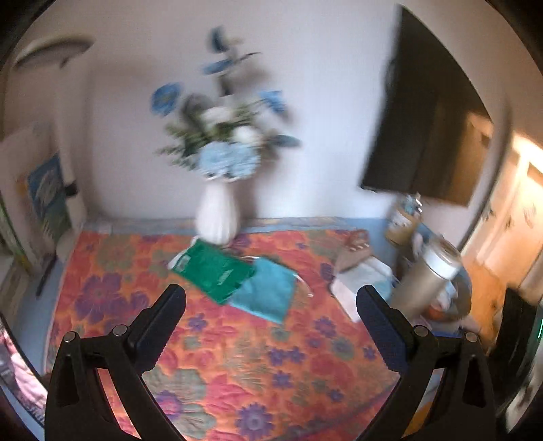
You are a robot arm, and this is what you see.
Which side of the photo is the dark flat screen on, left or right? right
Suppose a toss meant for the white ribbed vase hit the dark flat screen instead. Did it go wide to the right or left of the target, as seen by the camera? right
